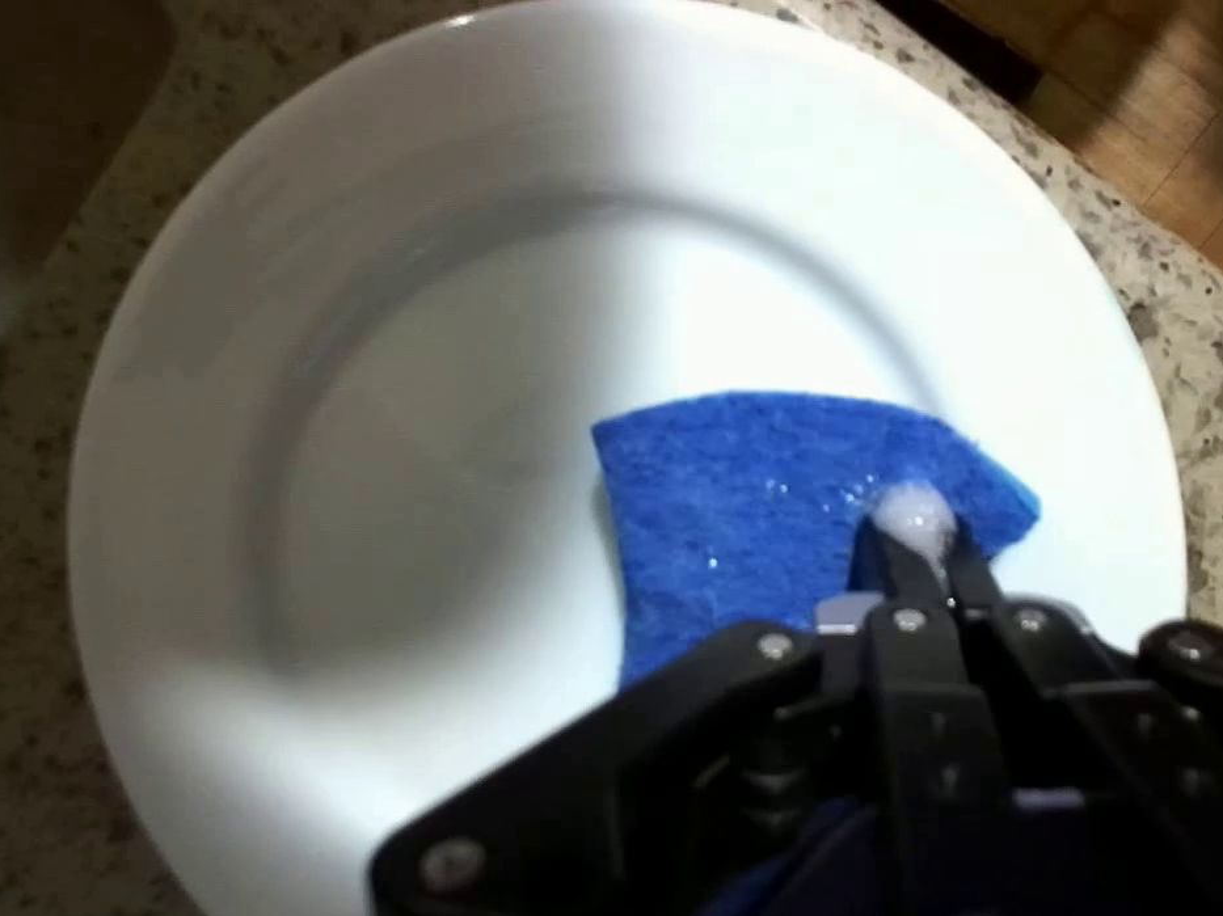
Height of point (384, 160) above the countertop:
2.0 cm
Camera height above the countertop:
20.4 cm
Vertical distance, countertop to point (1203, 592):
0.0 cm
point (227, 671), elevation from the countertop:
1.5 cm
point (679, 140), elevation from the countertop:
1.7 cm
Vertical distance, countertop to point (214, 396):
1.8 cm
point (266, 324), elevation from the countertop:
1.8 cm
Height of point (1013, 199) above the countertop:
2.0 cm
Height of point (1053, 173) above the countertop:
0.0 cm
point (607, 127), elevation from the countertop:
1.8 cm
